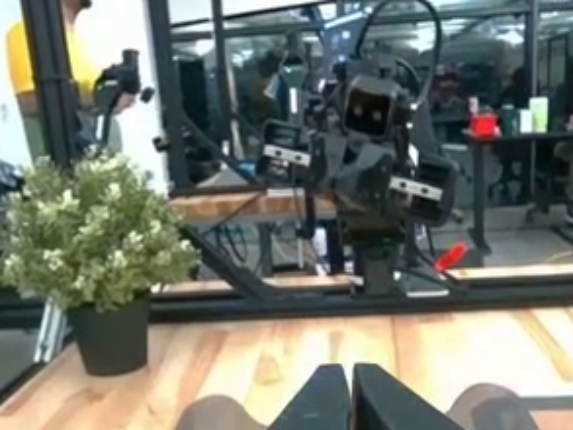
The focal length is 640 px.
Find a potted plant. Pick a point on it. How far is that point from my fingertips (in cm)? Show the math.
Where the fingertips would meet: pixel (359, 395), depth ≈ 10.9 cm
Potted plant: pixel (92, 245), depth ≈ 56.0 cm
Forward = object depth − fingertip depth = 56.0 − 10.9 = 45.1 cm
Right of the fingertips ≈ -19.1 cm
Down from the fingertips ≈ -5.5 cm
Distance = √(forward² + right² + down²) = √(45.1² + (-19.1)² + (-5.5)²) = 49.3 cm
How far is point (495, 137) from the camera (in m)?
4.148
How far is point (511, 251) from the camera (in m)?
4.321
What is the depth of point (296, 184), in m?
0.601
